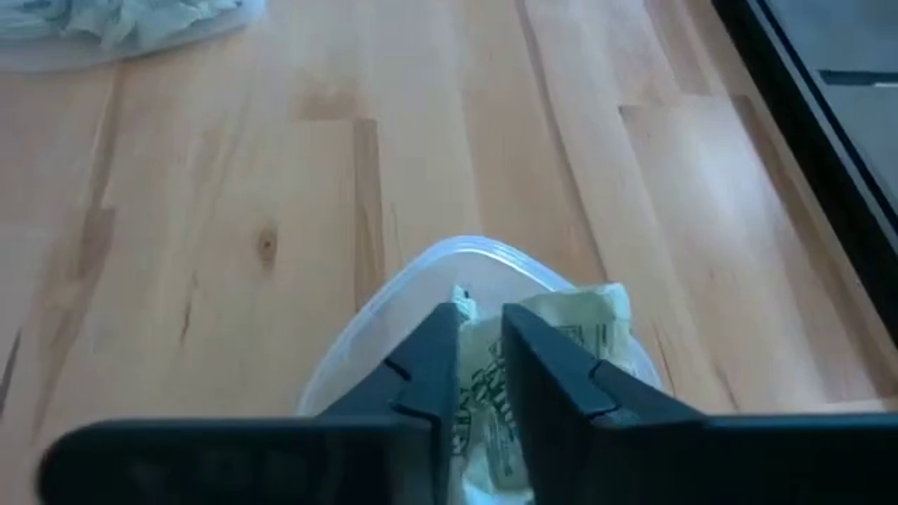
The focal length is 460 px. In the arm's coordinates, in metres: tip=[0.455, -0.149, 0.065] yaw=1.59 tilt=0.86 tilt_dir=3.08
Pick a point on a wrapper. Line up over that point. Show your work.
Wrapper: pixel (597, 316)
Where the gripper would land: (477, 350)
Gap right in the picture ≈ 0.032 m
Gap up in the picture ≈ 0.008 m
Picture right, in the arm's axes = (cos(yaw), sin(yaw)) = (cos(1.59), sin(1.59)) = (-0.019, 1.000)
Picture up, in the arm's axes = (-sin(yaw), cos(yaw)) = (-1.000, -0.019)
Move = gap right * picture right + gap up * picture up = 0.032 * (-0.019, 1.000) + 0.008 * (-1.000, -0.019) = (-0.009, 0.032) m
Goal = tip + move = (0.455, -0.149) + (-0.009, 0.032) = (0.446, -0.117) m
Length of the move = sqrt((-0.009)^2 + 0.032^2) = 0.033 m
Lined up to begin with (within 0.02 m)? 0.033 >= 0.02, so no
